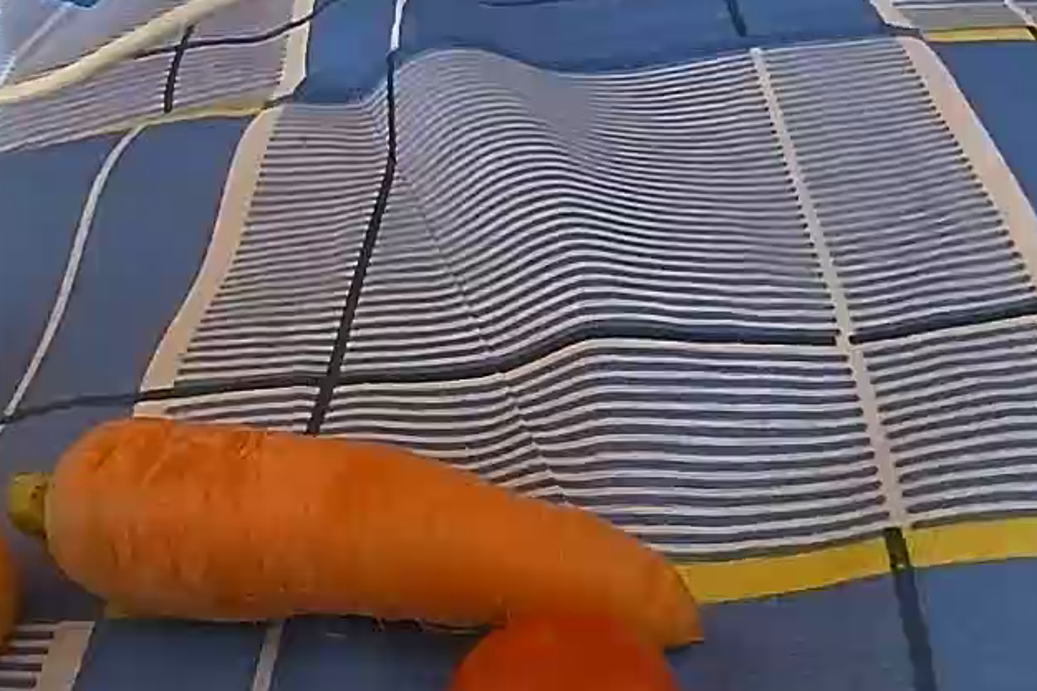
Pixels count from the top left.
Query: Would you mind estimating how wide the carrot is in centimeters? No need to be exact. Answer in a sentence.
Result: Edge to edge, the carrot spans 2 cm.
